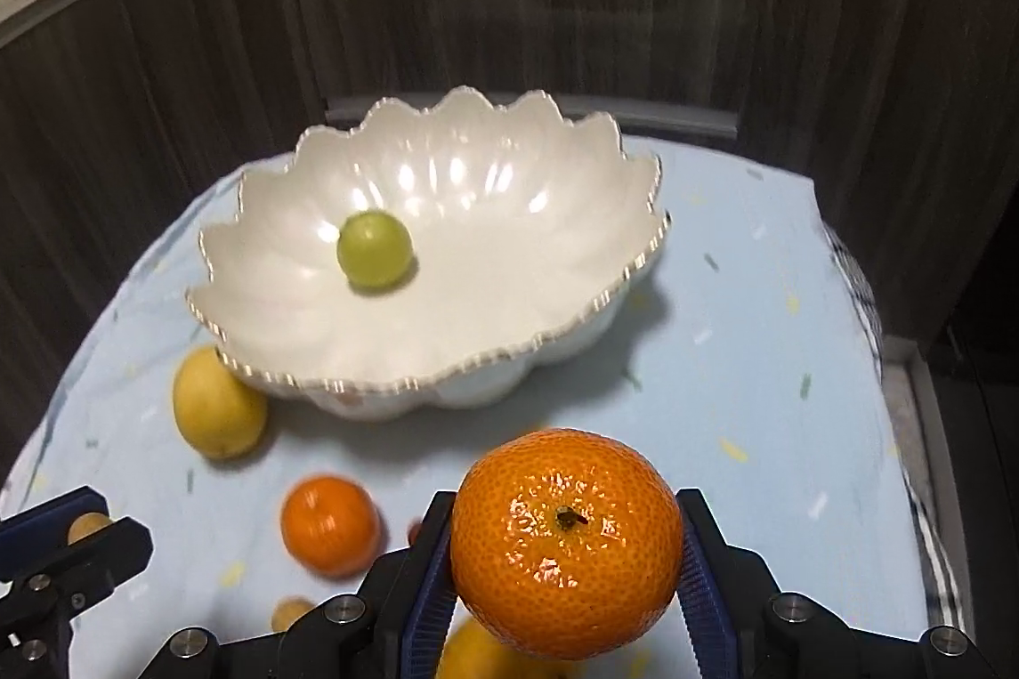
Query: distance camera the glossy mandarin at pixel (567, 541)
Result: The camera is 89 mm from the glossy mandarin at pixel (567, 541).
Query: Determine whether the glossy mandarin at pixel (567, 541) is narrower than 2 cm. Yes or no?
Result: No
